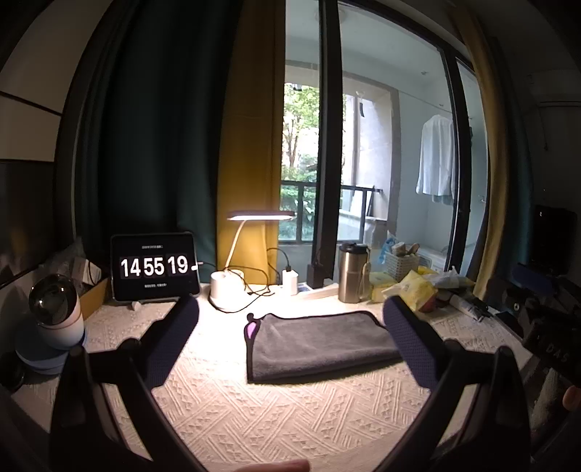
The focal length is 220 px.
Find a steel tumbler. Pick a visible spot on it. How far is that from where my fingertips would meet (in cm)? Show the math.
Where the fingertips would meet: at (288, 293), depth ~ 13.1 cm
Steel tumbler: at (352, 272), depth ~ 56.9 cm
Forward = object depth - fingertip depth = 56.9 - 13.1 = 43.8 cm
Right of the fingertips ~ 17.0 cm
Down from the fingertips ~ 6.4 cm
Distance = sqrt(forward**2 + right**2 + down**2) = sqrt(43.8**2 + 17.0**2 + 6.4**2) = 47.4 cm
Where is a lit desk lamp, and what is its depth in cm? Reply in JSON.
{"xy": [232, 280], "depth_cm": 56.4}
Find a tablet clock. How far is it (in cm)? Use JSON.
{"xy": [155, 267], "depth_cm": 50.9}
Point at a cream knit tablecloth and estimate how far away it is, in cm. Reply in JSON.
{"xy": [283, 418], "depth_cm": 23.2}
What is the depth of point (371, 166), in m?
2.518
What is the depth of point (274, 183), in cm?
58.5
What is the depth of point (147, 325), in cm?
39.3
